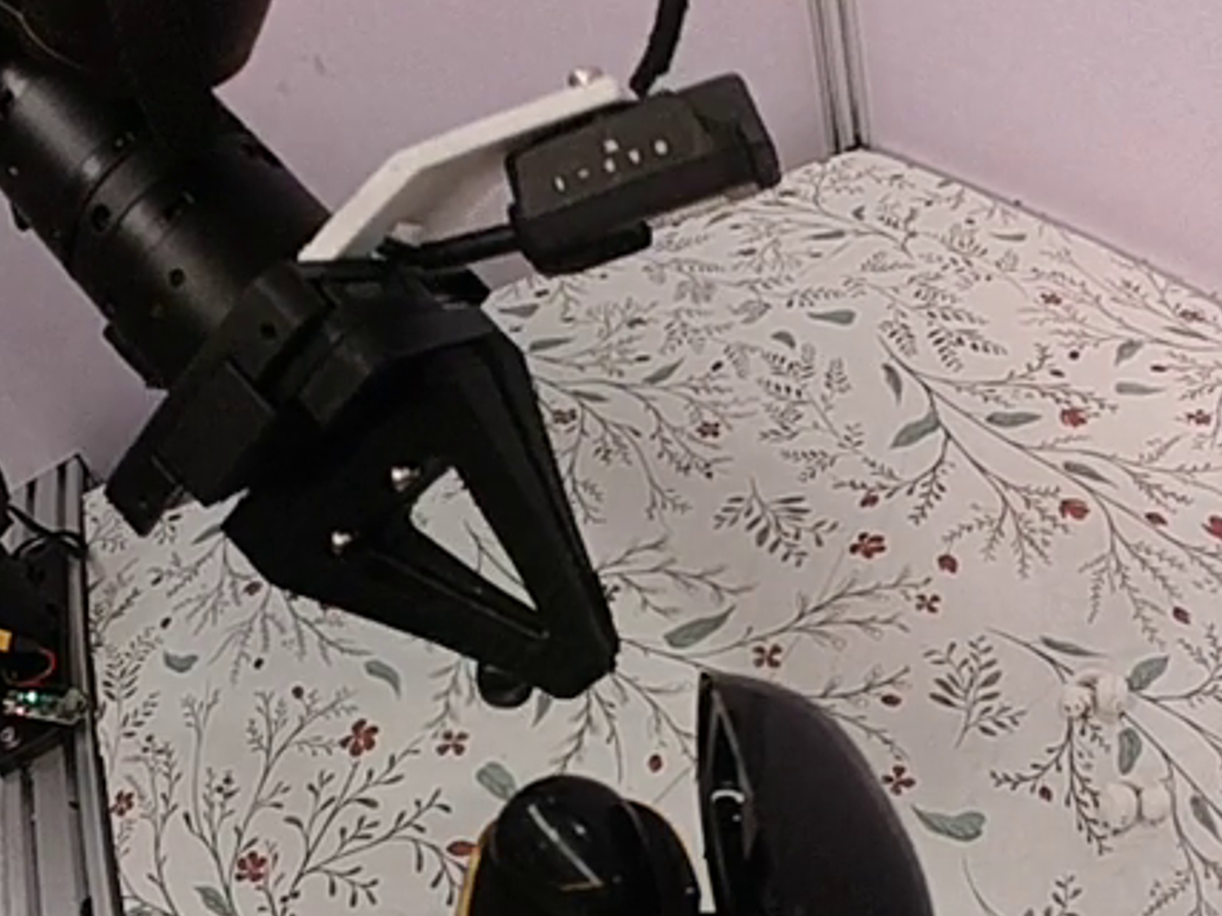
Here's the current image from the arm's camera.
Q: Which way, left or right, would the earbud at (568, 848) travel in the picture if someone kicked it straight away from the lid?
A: left
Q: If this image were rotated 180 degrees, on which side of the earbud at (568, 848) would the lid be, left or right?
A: left
